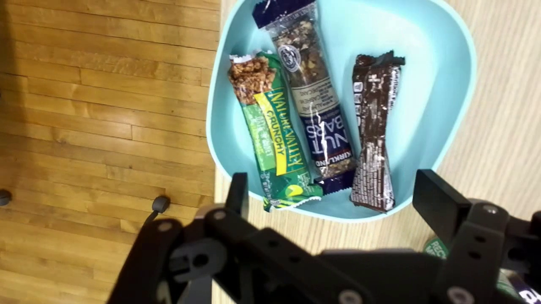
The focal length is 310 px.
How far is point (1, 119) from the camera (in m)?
1.268
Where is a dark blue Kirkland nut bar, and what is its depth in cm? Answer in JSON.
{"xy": [314, 90], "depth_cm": 24.1}
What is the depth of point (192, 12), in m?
1.022
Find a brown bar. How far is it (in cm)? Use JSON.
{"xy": [374, 126], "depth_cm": 22.9}
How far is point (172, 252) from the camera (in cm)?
9.7
